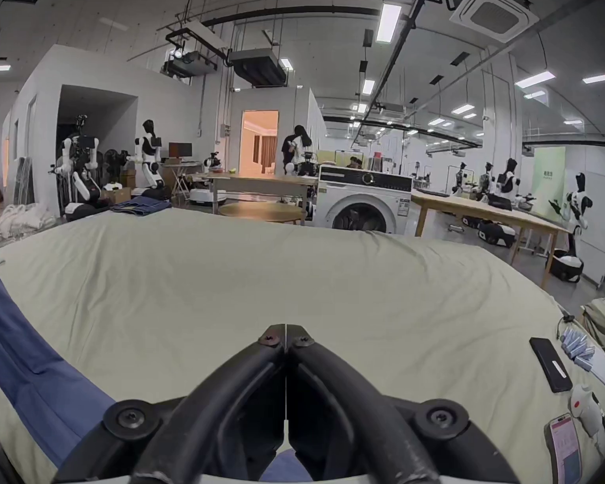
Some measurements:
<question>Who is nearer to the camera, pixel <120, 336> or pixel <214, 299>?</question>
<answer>pixel <120, 336></answer>
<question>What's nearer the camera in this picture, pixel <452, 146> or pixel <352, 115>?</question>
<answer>pixel <452, 146></answer>
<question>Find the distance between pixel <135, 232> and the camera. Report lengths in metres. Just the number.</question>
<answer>0.669</answer>
